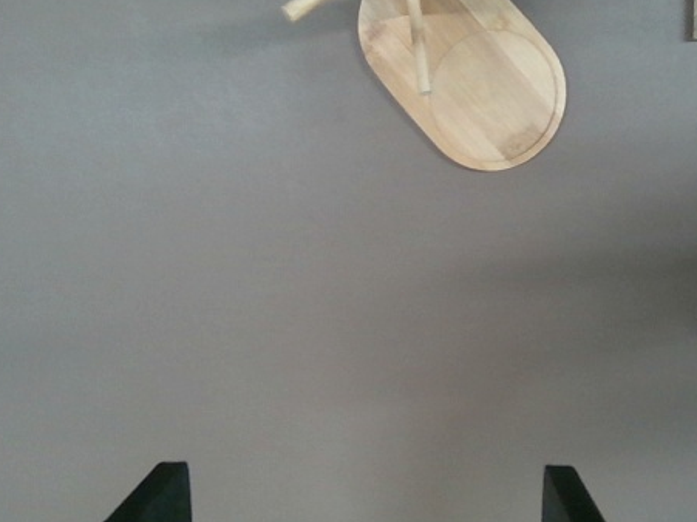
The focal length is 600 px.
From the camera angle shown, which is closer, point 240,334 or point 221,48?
point 221,48

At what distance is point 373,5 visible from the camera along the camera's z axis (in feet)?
1.768

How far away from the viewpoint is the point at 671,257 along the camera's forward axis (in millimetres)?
584

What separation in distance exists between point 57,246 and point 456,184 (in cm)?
39.7

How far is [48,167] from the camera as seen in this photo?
1.967ft

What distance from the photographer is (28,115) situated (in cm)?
58.9

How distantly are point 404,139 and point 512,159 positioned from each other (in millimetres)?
105

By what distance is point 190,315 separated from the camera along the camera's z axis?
0.626 meters

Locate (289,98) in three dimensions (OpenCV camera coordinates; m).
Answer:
(-0.054, -0.153, 0.572)

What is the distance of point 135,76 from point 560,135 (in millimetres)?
403

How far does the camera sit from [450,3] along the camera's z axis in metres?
0.534

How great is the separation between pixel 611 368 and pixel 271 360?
1.183 feet

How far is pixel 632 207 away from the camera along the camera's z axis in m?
0.575

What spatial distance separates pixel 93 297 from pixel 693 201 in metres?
0.611

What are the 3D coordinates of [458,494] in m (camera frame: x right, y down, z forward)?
(0.124, 0.263, 0.658)

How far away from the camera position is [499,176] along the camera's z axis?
0.576 metres

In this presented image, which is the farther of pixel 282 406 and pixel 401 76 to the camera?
pixel 282 406

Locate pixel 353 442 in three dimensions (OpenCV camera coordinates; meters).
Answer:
(0.006, 0.198, 0.650)

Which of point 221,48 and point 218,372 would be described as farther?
point 218,372

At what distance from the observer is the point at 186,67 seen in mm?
571

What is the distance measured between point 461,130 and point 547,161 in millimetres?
92
